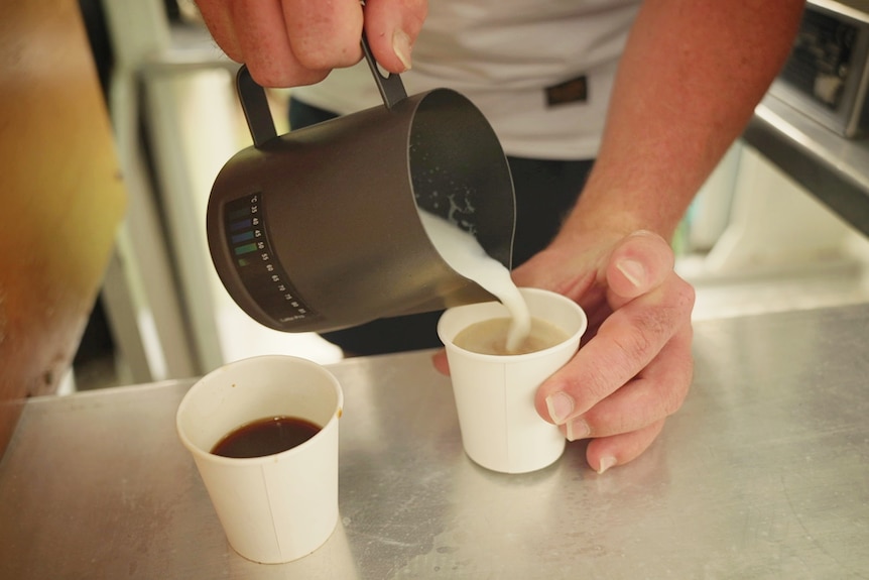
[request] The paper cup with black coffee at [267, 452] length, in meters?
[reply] I'd put the paper cup with black coffee at [267, 452] at 0.081 meters.
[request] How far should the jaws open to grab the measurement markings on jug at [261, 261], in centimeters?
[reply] That'd be about 1.6 centimeters.
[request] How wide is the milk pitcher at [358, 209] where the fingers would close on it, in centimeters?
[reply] The milk pitcher at [358, 209]: about 10.5 centimeters.
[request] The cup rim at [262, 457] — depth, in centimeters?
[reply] About 45.7 centimeters from the camera.
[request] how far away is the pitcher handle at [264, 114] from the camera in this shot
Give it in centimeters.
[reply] Its depth is about 50.6 centimeters.
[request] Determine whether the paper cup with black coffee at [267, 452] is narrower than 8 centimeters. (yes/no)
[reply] yes
